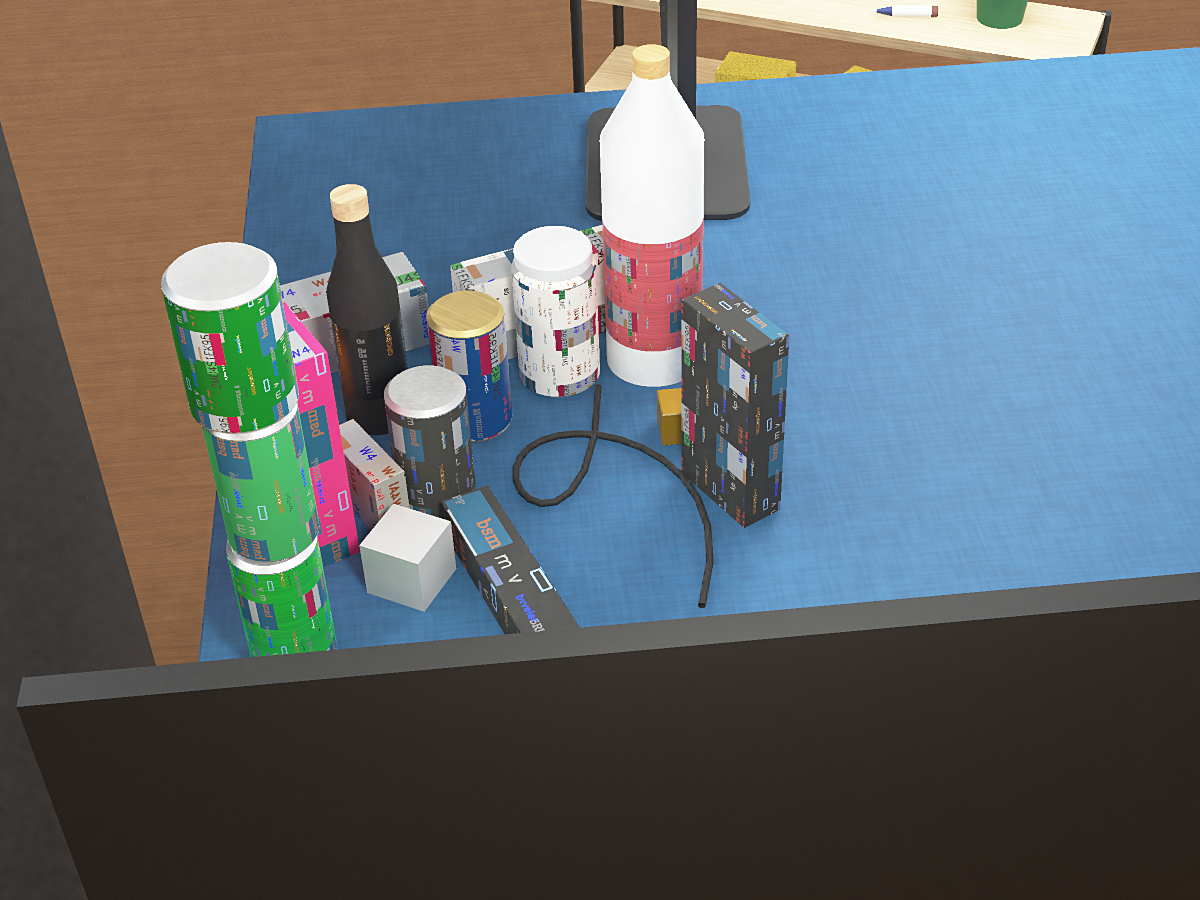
farther one between the bottle at pixel (650, 222) and the can at pixel (231, 337): bottle
depth of the box at pixel (503, 565) (feet): 4
distance from the box at pixel (503, 565) to the can at pixel (231, 337) (feet): 1
farthest of the surface at (393, 580) and the surface at (106, 19): surface at (106, 19)
3D distance between the bottle at pixel (650, 222) and the surface at (106, 19) (feet): 10
the surface at (495, 334) distance from lens (feet): 5
camera depth of the surface at (683, 418) (feet): 5
the surface at (287, 522) depth from viewpoint (feet): 4
